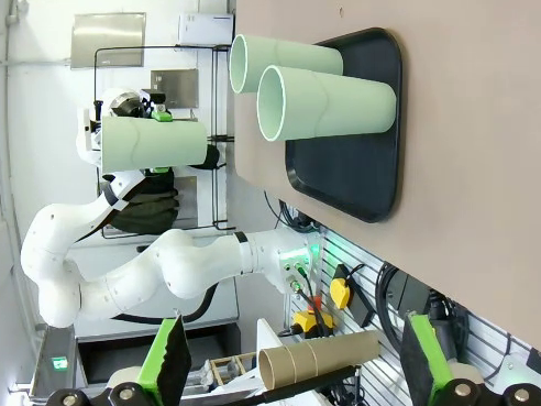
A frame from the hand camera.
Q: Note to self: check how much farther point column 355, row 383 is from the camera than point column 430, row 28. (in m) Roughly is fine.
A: 0.4
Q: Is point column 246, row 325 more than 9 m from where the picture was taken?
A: no
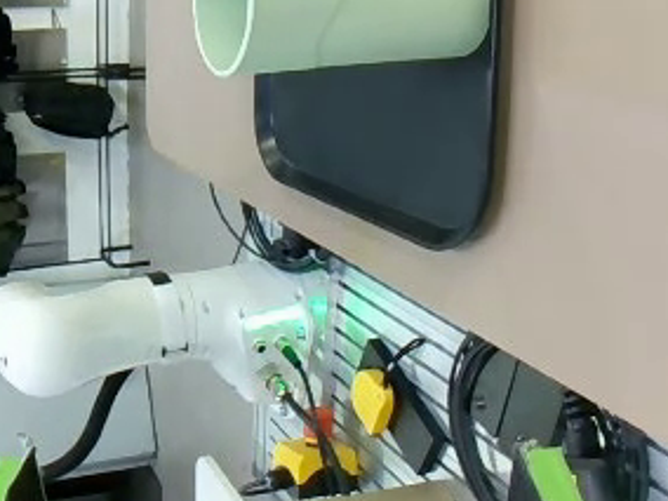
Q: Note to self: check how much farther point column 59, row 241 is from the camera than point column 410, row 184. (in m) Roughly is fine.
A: 3.7
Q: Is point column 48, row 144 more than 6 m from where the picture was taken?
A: no
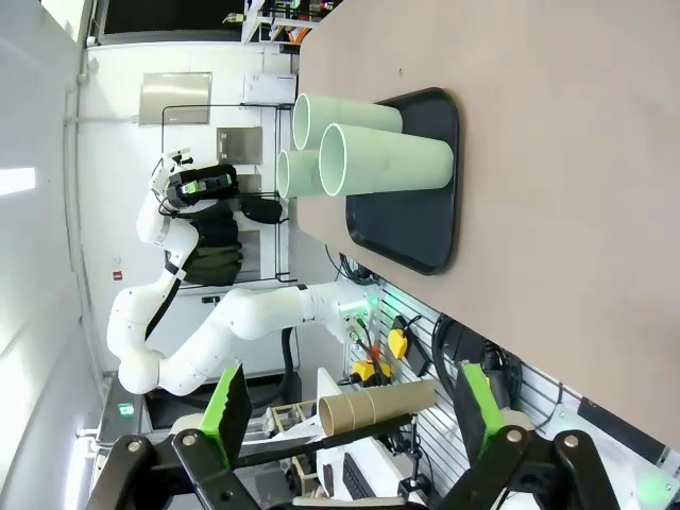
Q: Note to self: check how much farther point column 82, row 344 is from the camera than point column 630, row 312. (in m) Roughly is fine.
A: 3.4
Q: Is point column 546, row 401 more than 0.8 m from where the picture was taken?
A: no
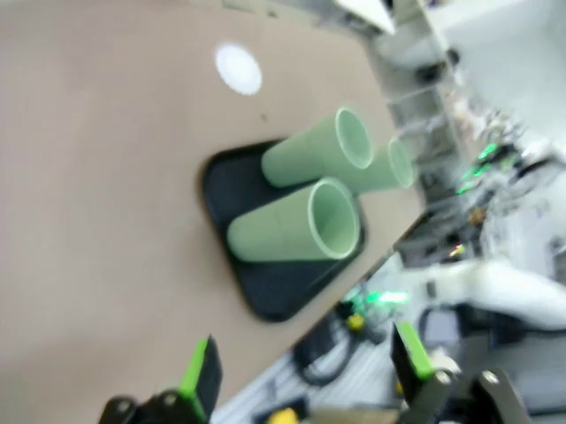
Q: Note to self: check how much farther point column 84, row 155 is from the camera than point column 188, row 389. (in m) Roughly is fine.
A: 0.2
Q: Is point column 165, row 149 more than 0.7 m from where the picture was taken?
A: no
